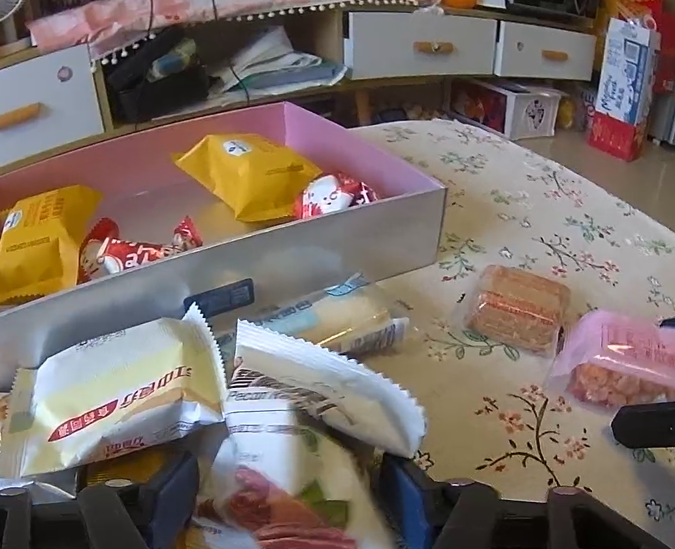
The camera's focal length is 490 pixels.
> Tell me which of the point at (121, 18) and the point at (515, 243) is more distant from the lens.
point at (121, 18)
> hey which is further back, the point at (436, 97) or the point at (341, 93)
point at (436, 97)
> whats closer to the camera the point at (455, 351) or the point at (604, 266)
point at (455, 351)
